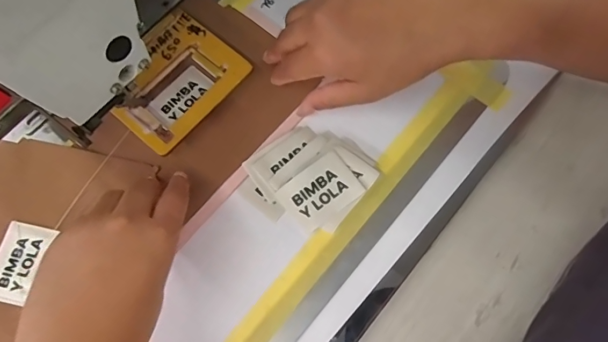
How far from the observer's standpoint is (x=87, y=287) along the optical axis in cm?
21.5

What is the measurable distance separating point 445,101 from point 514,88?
0.061 meters

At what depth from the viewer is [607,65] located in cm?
29.4

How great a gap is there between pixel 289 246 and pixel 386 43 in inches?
6.29

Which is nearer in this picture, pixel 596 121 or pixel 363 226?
pixel 363 226

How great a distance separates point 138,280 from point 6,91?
0.119m

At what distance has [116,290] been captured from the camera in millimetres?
220

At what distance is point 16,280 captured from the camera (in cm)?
31.5

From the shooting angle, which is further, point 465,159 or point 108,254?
point 465,159

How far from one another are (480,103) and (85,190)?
0.329 metres

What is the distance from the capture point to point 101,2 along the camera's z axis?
8.81 inches

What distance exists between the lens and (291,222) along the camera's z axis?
1.049 feet

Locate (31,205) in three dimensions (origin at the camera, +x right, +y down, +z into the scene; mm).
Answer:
(-218, 27, 335)

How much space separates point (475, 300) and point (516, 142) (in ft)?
0.449

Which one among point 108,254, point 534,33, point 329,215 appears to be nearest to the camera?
point 108,254

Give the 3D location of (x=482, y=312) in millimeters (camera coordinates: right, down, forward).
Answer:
(132, 104, 310)

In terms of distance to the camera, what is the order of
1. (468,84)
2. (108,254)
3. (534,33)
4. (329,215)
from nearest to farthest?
1. (108,254)
2. (534,33)
3. (329,215)
4. (468,84)

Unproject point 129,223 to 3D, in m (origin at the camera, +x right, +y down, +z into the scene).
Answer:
(-0.099, 0.030, 0.238)

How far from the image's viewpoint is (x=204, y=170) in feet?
1.115

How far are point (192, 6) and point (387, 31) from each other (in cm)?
20.8

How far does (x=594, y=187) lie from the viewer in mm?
334

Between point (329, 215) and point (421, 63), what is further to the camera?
point (329, 215)

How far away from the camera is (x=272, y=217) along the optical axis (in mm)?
323
